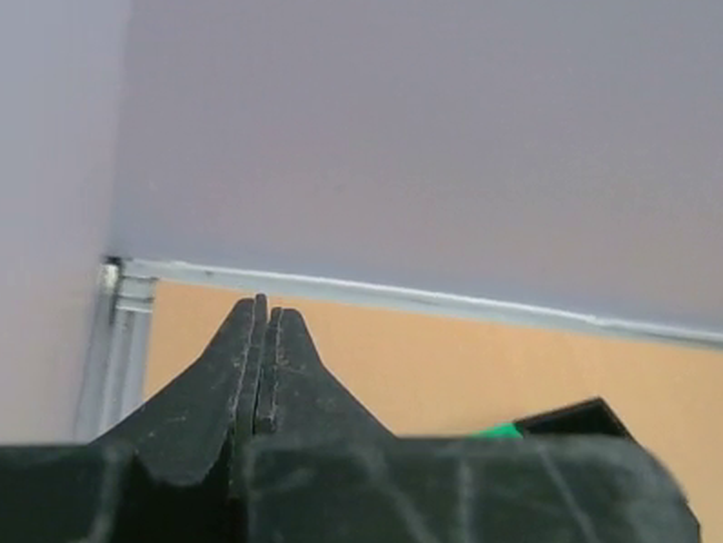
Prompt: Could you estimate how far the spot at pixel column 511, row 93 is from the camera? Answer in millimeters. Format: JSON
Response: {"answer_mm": 686}

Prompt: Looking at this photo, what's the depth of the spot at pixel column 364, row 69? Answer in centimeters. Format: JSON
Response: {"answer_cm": 64.8}

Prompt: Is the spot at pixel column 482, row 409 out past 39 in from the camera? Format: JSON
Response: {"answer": false}

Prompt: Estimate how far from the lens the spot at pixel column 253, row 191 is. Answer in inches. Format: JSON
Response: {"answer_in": 29.2}

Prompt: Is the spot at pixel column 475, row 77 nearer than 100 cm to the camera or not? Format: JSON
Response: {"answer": true}

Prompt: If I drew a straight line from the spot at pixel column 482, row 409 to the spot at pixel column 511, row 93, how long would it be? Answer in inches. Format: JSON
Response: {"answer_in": 13.2}

